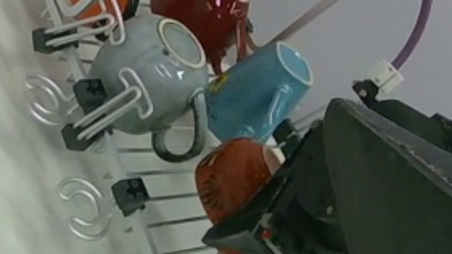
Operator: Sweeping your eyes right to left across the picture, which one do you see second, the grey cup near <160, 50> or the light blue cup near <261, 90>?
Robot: the grey cup
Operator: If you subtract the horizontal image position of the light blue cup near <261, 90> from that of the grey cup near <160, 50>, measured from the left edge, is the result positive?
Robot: no
